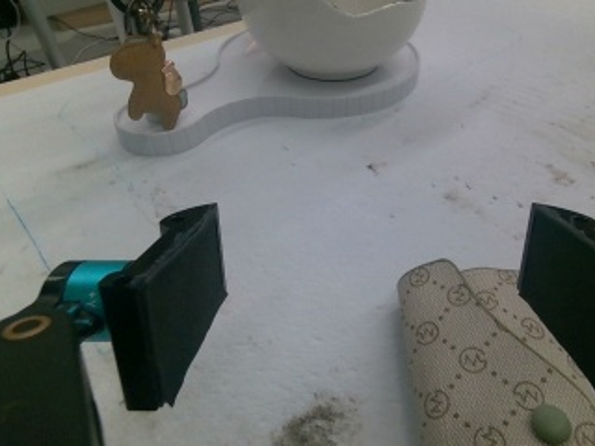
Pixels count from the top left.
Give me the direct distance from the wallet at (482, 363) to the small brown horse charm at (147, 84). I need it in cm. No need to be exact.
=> They're about 22 centimeters apart.
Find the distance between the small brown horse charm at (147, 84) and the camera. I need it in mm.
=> 234 millimeters, roughly.
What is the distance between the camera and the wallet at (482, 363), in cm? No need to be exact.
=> Approximately 12 centimeters.
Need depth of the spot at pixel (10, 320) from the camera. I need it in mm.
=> Roughly 70 millimeters from the viewpoint.
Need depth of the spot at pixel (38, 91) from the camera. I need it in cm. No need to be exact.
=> Roughly 33 centimeters.
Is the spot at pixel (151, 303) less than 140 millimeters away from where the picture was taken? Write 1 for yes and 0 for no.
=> 1
